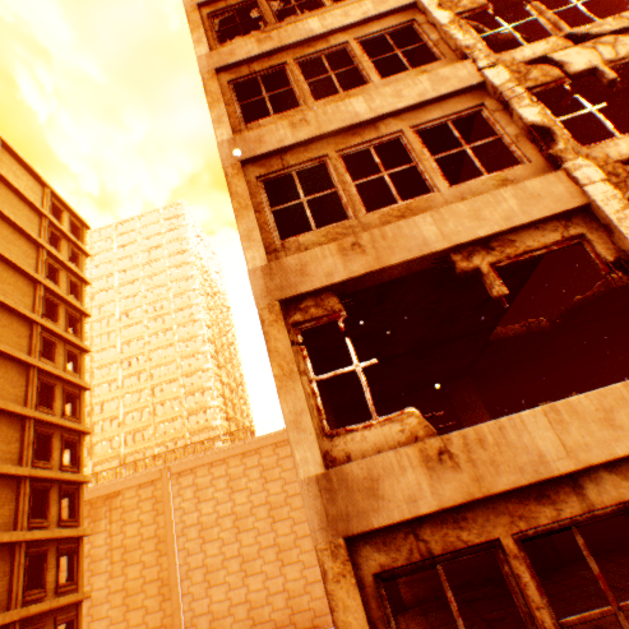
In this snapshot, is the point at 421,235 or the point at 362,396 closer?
the point at 421,235

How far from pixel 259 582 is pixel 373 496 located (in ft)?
154

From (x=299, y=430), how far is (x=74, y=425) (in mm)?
25863

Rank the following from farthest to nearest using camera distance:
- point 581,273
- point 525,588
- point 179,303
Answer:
1. point 179,303
2. point 581,273
3. point 525,588

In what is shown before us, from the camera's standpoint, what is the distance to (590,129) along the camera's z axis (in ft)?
47.4

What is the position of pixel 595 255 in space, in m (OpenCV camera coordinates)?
(3.81, -0.83, 5.83)

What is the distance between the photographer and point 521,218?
5.97 meters

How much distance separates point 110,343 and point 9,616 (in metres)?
55.0

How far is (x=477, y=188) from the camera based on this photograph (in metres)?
6.43

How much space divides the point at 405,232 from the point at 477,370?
10.1 m

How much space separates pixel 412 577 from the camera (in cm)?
1732

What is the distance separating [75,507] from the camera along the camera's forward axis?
79.4ft

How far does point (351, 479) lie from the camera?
4840 millimetres

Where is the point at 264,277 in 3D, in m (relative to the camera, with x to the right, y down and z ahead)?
(-0.76, -0.58, 6.07)

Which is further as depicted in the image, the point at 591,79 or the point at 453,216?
the point at 591,79

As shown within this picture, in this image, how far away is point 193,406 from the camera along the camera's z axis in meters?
61.8

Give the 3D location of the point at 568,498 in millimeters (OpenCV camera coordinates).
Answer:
(2642, 1898, 4664)

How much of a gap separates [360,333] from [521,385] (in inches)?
553

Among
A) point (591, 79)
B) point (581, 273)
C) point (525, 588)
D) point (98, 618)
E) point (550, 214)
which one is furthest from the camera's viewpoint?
point (98, 618)

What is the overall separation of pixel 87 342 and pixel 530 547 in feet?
236

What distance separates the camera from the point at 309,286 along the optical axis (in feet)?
19.4

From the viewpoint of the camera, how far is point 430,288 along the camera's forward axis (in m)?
7.68

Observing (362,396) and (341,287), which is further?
(362,396)
